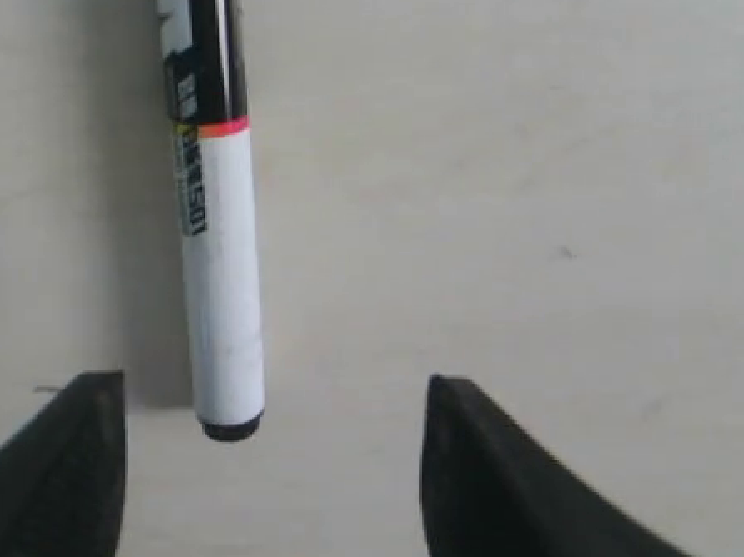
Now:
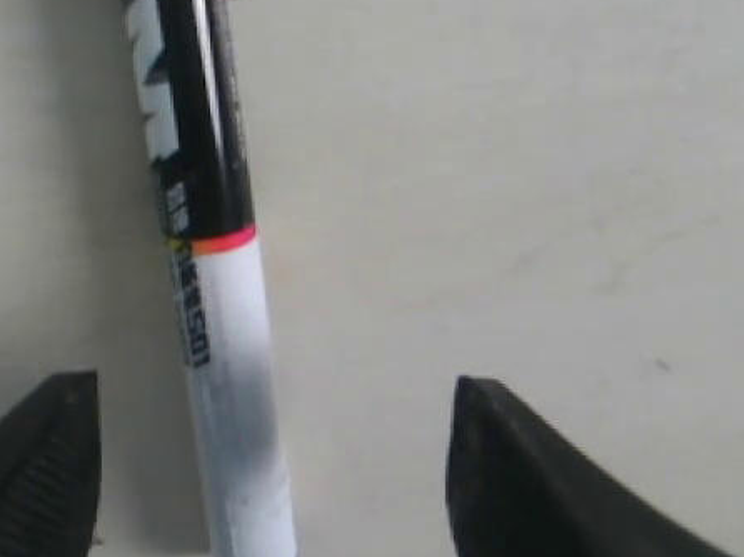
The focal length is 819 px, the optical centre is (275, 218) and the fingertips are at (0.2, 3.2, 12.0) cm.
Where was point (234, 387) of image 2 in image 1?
[224, 253]
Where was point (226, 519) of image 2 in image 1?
[209, 366]
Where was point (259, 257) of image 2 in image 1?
[249, 145]
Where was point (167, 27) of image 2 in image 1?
out of view
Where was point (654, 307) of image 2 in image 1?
[562, 203]
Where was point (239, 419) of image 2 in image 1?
[227, 282]
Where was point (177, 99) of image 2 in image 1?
[192, 3]
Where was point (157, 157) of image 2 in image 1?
[171, 52]
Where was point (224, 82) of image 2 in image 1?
out of view
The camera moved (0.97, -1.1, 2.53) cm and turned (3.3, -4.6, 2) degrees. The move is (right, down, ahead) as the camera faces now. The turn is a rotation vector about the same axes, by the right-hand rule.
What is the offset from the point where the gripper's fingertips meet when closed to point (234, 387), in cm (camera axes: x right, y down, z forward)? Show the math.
Match in image 1: (224, 253)
Lens distortion: small
Corrected for the turn = (224, 253) rotated by (-3.3, 4.6, -2) degrees = (292, 301)
Parallax in y = 301 - 387 = -86 px
Pixels from centre = 301 - 218 = 83 px
Depth = (focal length * move down - pixels from centre * move ahead) / parallax = (819 * (-1.1) - 83 * 2.53) / (-86) = (-900.9 - 209.99) / (-86) = -1110.89 / (-86) = 12.9 cm
Right of the camera = (x - centre x) * depth / focal length = (234 - 275) * 12.9 / 819 = -0.6 cm
Down from the camera = (y - centre y) * depth / focal length = (387 - 218) * 12.9 / 819 = 2.7 cm
From the fingertips = (right, down, depth) - fingertips = (-0.6, 2.7, 12.9) - (0.2, 3.2, 12.0) = (-0.8, -0.5, 0.9) cm
Between the fingers? maybe
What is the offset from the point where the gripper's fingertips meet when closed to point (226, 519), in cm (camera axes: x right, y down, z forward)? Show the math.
Match in image 1: (209, 366)
Lens distortion: small
Corrected for the turn = (209, 366) rotated by (-3.3, 4.6, -2) degrees = (281, 416)
Parallax in y = 416 - 519 = -103 px
Pixels from centre = 416 - 218 = 198 px
Depth = (focal length * move down - pixels from centre * move ahead) / parallax = (819 * (-1.1) - 198 * 2.53) / (-103) = (-900.9 - 500.94) / (-103) = -1401.84 / (-103) = 13.6 cm
Right of the camera = (x - centre x) * depth / focal length = (226 - 275) * 13.6 / 819 = -0.8 cm
Down from the camera = (y - centre y) * depth / focal length = (519 - 218) * 13.6 / 819 = 5.0 cm
From the fingertips = (right, down, depth) - fingertips = (-0.8, 5.0, 13.6) - (0.2, 3.2, 12.0) = (-1.0, 1.8, 1.6) cm
Between the fingers? no
